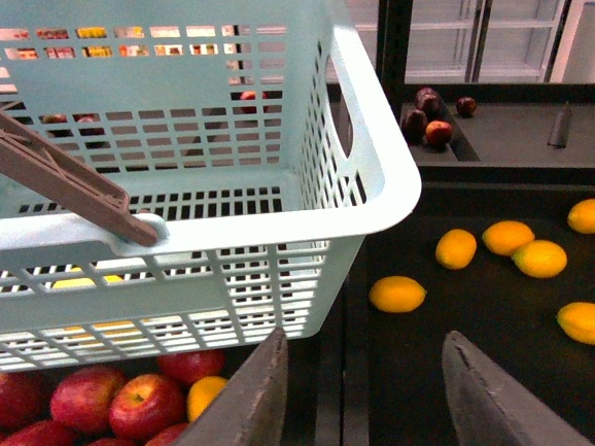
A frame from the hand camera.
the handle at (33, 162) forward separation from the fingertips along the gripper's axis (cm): 6
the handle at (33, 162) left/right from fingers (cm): 11 to the left
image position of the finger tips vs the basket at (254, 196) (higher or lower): lower
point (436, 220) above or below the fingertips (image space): above
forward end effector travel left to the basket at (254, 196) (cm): 34
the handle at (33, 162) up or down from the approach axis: up
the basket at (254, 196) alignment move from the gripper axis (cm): 9 to the left, 10 down
